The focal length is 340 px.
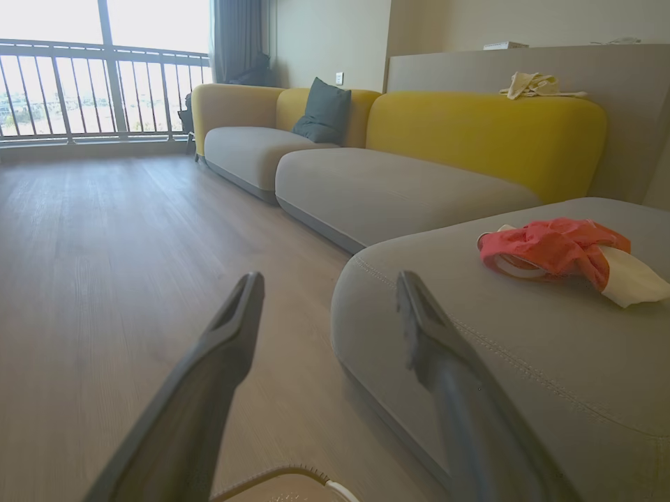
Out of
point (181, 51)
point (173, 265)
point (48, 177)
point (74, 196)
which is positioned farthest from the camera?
point (181, 51)

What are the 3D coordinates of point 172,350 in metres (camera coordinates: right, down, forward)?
(-0.409, 0.250, 0.870)

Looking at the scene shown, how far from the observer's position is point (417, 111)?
157.8cm

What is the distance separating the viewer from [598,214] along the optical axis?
2.847 feet

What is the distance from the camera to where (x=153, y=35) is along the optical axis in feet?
9.444

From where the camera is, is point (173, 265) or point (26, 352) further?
point (173, 265)

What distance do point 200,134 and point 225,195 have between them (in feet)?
2.627

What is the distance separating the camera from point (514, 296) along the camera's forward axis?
48.6 centimetres

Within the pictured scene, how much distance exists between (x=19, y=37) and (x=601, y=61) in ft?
12.033

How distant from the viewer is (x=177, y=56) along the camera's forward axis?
3.028 meters

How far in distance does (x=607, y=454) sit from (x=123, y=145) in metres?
3.564

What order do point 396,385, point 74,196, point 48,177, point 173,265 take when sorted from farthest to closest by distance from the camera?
point 48,177 > point 74,196 > point 173,265 > point 396,385

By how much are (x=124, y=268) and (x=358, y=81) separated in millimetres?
1838

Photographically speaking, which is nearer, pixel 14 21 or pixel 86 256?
pixel 86 256

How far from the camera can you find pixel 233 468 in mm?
613

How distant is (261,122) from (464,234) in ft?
7.589

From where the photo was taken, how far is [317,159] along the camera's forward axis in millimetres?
1474

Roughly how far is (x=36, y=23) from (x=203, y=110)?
1.472 metres

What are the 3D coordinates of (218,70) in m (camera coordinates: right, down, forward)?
(-1.090, -1.687, 3.125)

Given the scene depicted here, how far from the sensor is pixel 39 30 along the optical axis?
8.051 feet

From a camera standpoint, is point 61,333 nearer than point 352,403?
No

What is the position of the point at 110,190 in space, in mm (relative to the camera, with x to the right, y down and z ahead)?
(-1340, -361, 2027)

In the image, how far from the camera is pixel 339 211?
1.331 meters
